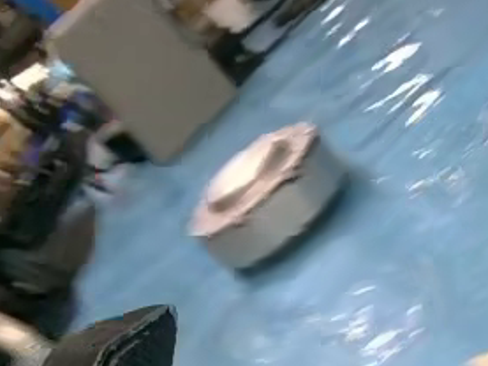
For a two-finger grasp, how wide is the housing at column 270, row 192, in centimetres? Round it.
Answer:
Best guess: 8 centimetres.
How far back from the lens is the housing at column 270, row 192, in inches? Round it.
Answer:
Looks like 14 inches.
